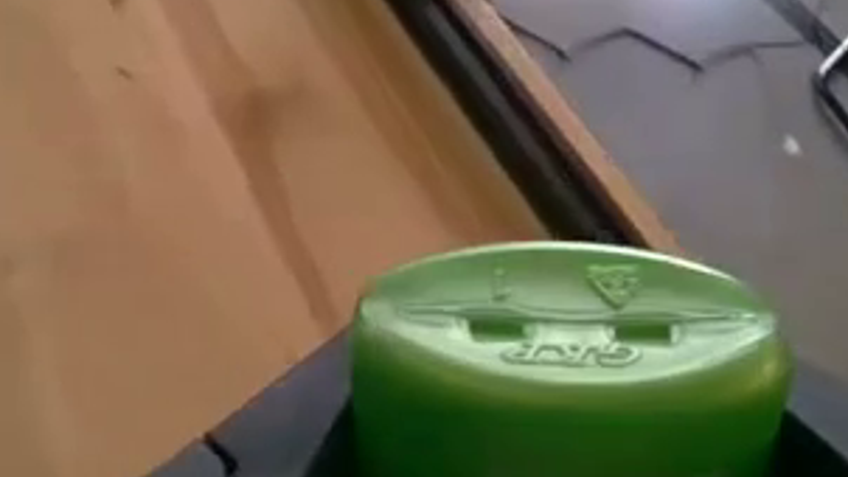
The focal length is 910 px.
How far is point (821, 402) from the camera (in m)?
0.081
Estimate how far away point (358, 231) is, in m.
0.334
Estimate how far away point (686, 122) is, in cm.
168.3
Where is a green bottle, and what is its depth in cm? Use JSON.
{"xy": [571, 374], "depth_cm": 6.9}
